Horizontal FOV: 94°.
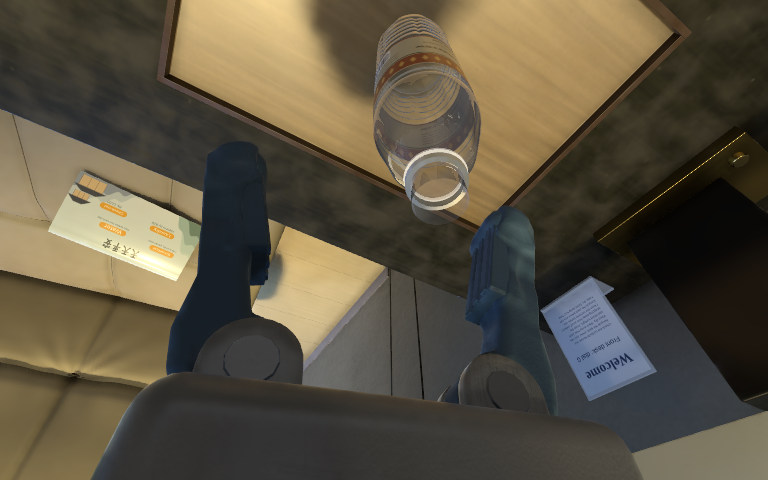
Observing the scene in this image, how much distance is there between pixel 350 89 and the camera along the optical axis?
35.0 centimetres

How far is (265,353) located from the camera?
6.3 cm

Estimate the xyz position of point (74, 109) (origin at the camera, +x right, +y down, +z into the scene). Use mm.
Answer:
(-321, -135, 371)

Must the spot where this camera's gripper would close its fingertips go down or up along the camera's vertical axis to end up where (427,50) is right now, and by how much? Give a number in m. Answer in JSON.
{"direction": "up", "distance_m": 0.104}

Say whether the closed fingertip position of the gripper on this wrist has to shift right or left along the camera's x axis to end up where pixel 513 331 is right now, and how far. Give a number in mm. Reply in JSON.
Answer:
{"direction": "right", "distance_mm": 33}

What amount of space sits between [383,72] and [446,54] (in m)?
0.041

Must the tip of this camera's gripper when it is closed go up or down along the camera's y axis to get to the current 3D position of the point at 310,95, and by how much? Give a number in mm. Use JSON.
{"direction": "up", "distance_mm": 130}

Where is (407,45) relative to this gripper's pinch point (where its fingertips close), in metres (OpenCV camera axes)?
(0.017, -0.115, 0.114)

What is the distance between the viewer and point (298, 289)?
63.18 inches

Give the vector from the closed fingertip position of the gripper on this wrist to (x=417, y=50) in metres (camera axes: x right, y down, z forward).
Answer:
(0.023, -0.105, 0.101)

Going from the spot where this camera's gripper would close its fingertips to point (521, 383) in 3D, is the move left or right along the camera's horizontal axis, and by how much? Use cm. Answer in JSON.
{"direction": "right", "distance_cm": 3.0}

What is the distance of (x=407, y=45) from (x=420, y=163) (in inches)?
4.70

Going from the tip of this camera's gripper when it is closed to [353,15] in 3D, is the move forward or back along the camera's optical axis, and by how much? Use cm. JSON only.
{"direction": "forward", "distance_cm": 18.6}

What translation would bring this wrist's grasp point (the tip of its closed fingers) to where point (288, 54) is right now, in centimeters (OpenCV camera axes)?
(-8.6, -15.8, 20.7)

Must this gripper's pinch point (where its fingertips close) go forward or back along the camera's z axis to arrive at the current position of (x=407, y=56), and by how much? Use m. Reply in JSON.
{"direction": "forward", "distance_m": 0.097}

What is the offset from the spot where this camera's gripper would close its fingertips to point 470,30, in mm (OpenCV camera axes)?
(78, -172, 193)

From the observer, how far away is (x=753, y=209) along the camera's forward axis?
0.364m

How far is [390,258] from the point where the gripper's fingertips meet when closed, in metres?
0.398

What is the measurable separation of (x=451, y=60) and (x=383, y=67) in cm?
4.5

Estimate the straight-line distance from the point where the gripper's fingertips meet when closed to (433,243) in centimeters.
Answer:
38.3
